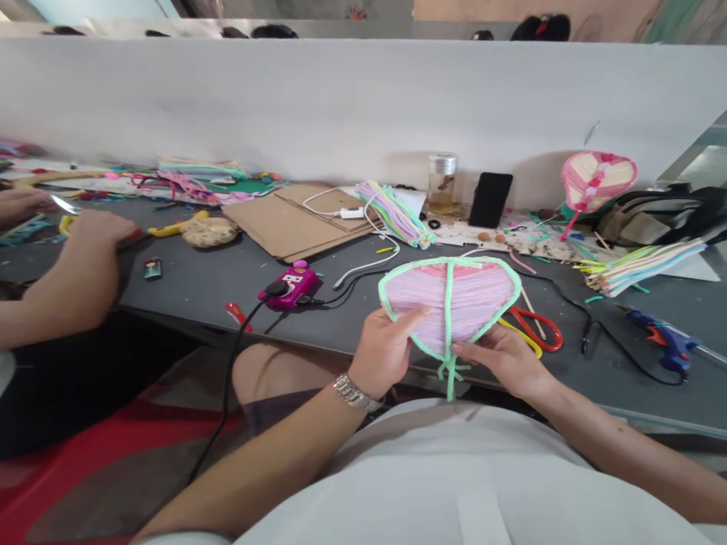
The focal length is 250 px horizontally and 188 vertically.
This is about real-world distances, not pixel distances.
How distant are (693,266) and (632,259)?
19.7 cm

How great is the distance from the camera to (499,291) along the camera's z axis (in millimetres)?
255

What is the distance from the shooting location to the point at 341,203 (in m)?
0.723

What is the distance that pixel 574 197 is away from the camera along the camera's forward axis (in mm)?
464

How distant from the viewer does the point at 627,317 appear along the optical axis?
0.341m

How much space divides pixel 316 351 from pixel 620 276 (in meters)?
0.579

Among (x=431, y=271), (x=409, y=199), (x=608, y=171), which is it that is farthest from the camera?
(x=409, y=199)

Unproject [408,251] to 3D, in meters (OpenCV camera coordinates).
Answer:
(0.103, -0.064, 0.559)

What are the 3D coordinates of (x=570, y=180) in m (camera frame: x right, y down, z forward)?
(0.443, -0.267, 0.456)

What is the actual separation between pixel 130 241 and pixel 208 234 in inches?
6.25

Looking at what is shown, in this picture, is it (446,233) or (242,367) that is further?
(446,233)

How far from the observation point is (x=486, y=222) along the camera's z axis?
573 millimetres

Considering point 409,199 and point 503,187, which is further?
point 409,199

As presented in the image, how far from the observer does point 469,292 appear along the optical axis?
0.262m

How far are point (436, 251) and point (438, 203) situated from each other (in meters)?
0.216

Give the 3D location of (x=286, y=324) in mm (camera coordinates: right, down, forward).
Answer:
(-121, 115, 461)

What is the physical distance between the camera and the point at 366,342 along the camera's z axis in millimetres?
265

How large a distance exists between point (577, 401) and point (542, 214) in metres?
0.570

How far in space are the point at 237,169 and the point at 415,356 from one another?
2.999 feet

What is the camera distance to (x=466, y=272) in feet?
0.839

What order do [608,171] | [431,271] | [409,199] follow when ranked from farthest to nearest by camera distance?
[409,199] > [608,171] > [431,271]

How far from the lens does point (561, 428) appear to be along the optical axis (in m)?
0.217
